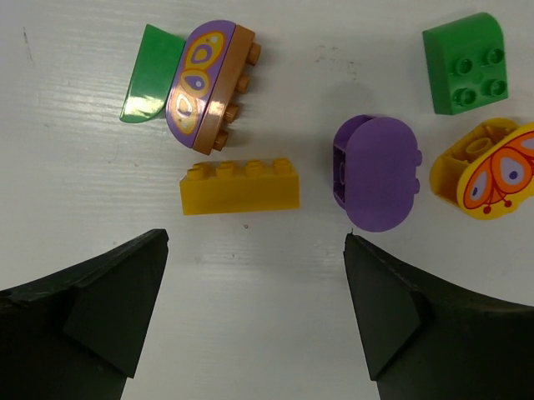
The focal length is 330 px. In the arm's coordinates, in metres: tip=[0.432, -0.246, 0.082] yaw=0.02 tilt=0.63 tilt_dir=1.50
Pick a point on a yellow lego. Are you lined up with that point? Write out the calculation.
Yellow lego: pixel (229, 187)
Going straight down, the gripper lands at: (252, 218)
Error right in the picture ≈ -0.013 m
Error up in the picture ≈ 0.017 m
Picture right, in the arm's axes = (cos(yaw), sin(yaw)) = (cos(0.02), sin(0.02)) = (1.000, 0.020)
Picture up, in the arm's axes = (-sin(yaw), cos(yaw)) = (-0.020, 1.000)
Move = error right · picture right + error up · picture up = -0.013 · (1.000, 0.020) + 0.017 · (-0.020, 1.000) = (-0.013, 0.017) m
Goal = tip + move = (0.432, -0.246) + (-0.013, 0.017) = (0.419, -0.229) m
Distance to move = √((-0.013)² + 0.017²) = 0.021 m
Lined up (within 0.02 m)? 0.021 ≥ 0.02, so no
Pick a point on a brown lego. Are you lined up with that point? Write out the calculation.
Brown lego: pixel (244, 52)
Going straight down, the gripper lands at: (252, 218)
Error right in the picture ≈ -0.004 m
Error up in the picture ≈ 0.084 m
Picture right, in the arm's axes = (cos(yaw), sin(yaw)) = (cos(0.02), sin(0.02)) = (1.000, 0.020)
Picture up, in the arm's axes = (-sin(yaw), cos(yaw)) = (-0.020, 1.000)
Move = error right · picture right + error up · picture up = -0.004 · (1.000, 0.020) + 0.084 · (-0.020, 1.000) = (-0.006, 0.084) m
Goal = tip + move = (0.432, -0.246) + (-0.006, 0.084) = (0.426, -0.162) m
Distance to move = √((-0.006)² + 0.084²) = 0.084 m
Lined up (within 0.02 m)? 0.084 ≥ 0.02, so no
